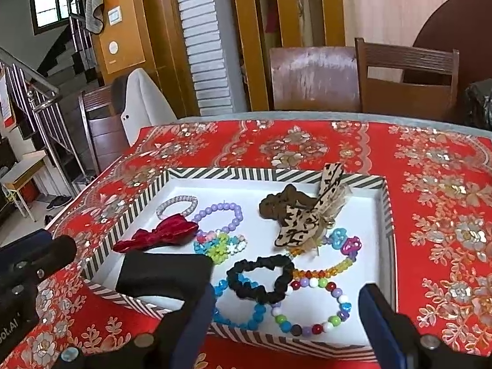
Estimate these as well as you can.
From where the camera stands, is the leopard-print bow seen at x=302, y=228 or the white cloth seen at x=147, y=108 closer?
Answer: leopard-print bow
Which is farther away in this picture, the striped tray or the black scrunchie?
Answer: black scrunchie
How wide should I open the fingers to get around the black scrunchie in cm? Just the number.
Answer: 6.5
